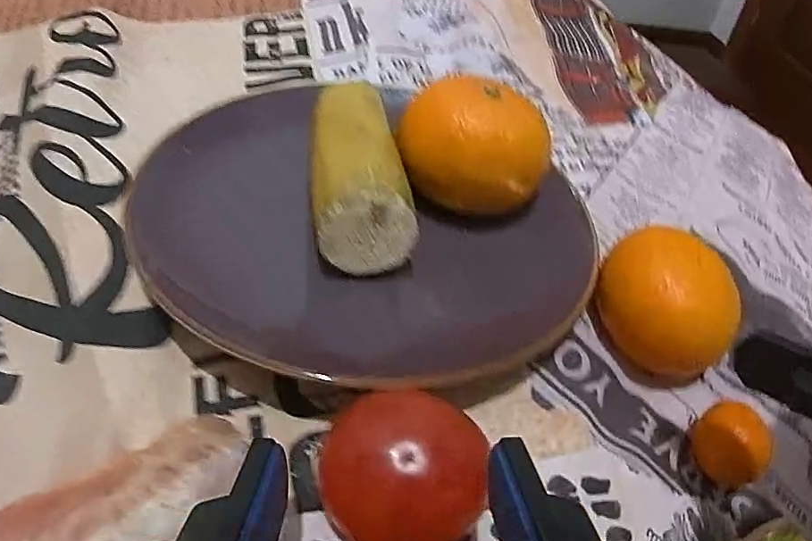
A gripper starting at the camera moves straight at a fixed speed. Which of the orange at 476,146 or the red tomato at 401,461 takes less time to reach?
the red tomato
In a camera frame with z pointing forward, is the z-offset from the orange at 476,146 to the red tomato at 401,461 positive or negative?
negative
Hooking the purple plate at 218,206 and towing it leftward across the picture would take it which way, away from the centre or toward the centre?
away from the centre
